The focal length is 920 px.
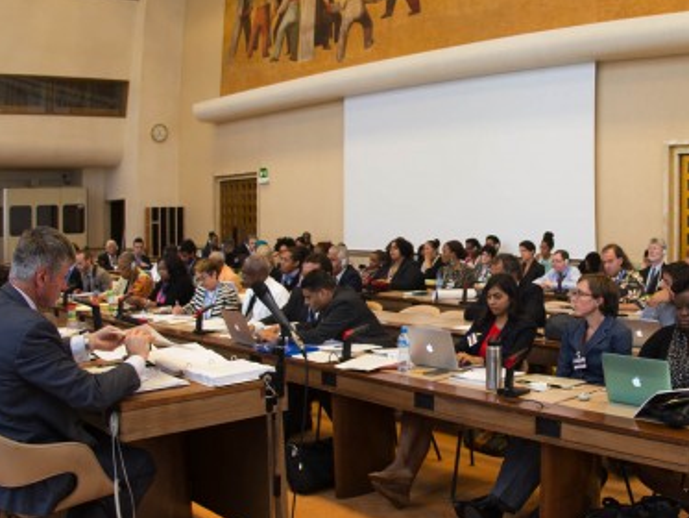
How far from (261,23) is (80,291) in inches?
321

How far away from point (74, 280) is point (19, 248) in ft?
30.5

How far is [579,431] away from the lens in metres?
4.29

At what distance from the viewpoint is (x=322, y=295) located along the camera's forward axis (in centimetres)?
703

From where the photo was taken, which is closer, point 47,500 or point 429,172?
point 47,500

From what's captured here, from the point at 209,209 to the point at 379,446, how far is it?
15.7 m

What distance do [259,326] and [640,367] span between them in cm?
328

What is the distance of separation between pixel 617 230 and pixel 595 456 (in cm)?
829

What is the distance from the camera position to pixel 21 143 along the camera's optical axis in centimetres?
2069

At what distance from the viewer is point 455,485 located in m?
5.81

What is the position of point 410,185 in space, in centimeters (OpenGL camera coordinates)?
(120, 122, -1566)

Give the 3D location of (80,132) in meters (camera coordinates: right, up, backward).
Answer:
(-5.41, 2.65, -21.11)

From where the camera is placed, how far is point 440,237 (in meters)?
15.2

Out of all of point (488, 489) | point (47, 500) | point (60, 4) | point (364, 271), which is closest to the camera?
point (47, 500)

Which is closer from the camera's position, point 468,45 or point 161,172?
point 468,45

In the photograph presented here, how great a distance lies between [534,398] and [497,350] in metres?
0.39

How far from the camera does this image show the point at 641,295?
9.28 metres

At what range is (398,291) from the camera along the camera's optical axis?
39.8 ft

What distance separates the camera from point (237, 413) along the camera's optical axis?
4.07 m

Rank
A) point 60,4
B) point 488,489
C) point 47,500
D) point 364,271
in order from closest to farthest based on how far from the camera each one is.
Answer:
point 47,500, point 488,489, point 364,271, point 60,4

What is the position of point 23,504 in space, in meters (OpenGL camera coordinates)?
(-1.19, -0.95, -3.77)

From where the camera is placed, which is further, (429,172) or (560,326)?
(429,172)

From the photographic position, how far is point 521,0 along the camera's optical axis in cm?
1331
